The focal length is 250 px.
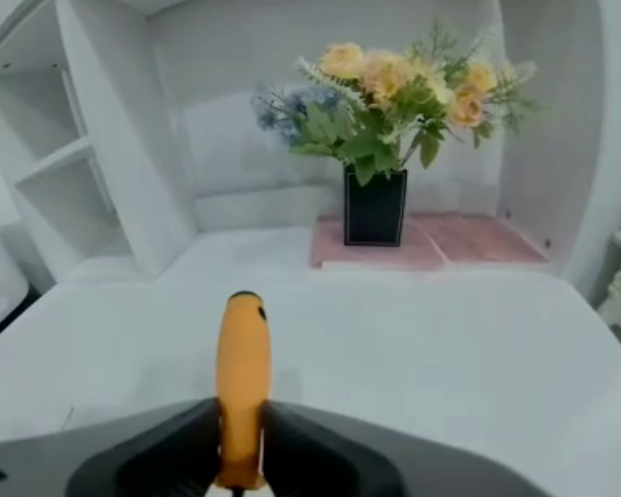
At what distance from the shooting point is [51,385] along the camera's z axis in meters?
0.167

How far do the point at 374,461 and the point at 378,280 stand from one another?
0.307m

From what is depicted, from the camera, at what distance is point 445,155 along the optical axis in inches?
19.85

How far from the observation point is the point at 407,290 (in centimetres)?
33.1

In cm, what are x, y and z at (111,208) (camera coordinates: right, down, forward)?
(-53.8, -13.1, 55.1)

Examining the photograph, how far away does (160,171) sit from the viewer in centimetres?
41.9

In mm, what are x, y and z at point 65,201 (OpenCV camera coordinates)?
(-552, -133, 404)

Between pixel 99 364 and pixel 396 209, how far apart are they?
18.01 inches

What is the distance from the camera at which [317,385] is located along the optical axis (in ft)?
0.688

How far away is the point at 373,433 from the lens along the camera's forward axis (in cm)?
7.6

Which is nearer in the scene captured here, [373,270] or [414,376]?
[414,376]

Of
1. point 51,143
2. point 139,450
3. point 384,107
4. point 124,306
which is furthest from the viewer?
point 51,143

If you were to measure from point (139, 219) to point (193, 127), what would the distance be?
25.8 cm

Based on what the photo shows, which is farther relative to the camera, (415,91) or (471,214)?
(471,214)

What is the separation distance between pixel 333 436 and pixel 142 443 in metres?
0.063

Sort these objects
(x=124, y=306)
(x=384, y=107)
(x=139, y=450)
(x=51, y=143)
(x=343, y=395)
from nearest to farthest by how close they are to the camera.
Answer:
(x=139, y=450)
(x=343, y=395)
(x=384, y=107)
(x=124, y=306)
(x=51, y=143)

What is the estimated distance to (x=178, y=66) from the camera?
16.65 inches

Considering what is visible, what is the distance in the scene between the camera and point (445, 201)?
1.777 ft

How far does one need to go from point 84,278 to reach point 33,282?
2.379 ft

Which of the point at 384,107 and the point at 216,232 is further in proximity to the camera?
the point at 216,232

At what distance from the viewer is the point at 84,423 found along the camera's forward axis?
0.464 feet

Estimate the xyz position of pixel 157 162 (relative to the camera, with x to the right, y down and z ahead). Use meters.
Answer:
(-0.279, -0.174, 0.408)

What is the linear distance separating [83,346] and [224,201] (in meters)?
0.412
